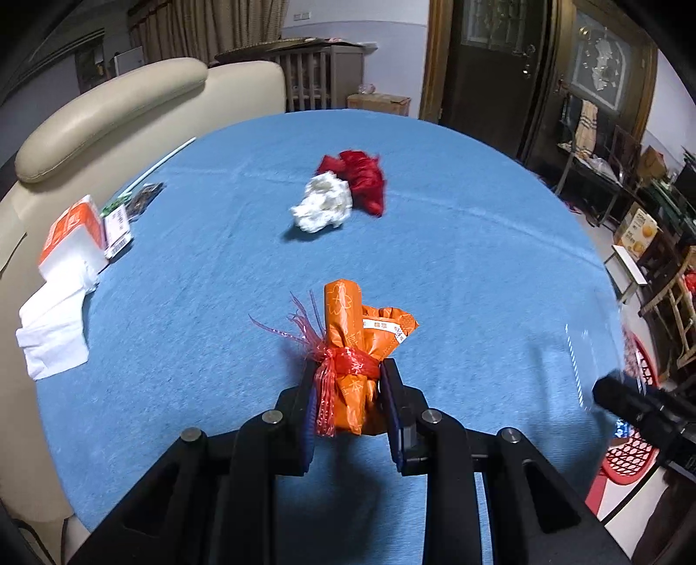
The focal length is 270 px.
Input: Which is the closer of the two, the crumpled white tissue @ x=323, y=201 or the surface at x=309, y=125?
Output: The crumpled white tissue @ x=323, y=201.
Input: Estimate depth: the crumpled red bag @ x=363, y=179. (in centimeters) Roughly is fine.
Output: About 26 centimeters.
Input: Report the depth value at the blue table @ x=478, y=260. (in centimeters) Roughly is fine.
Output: About 23 centimeters.
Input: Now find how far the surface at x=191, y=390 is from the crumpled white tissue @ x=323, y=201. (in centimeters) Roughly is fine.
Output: About 19 centimeters.
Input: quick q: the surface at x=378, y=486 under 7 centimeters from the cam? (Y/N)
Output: N.
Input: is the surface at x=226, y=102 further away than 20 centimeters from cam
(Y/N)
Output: Y.
